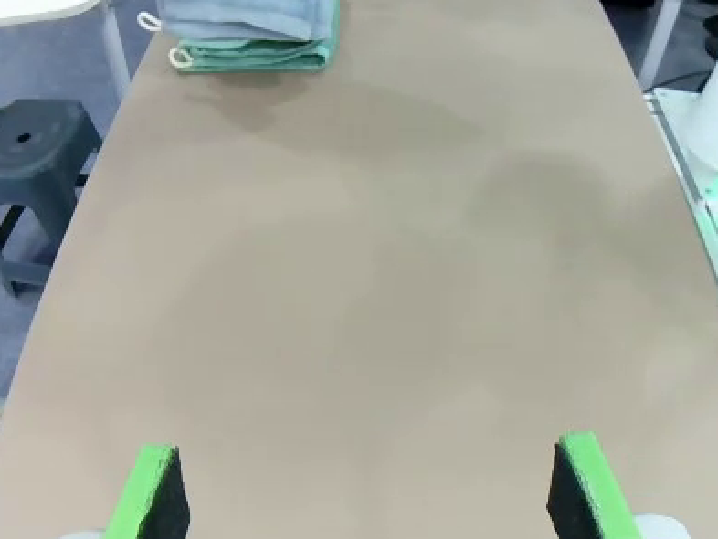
Q1. From the camera, how far is the spot at 366,519 in cm?
A1. 42.1

Q2. How much distance separates the camera from the spot at 13,70 in cm?
A2. 225.5

Q3. Please report the distance between the lens and the spot at 254,324. Measure in cm.
A3. 51.7

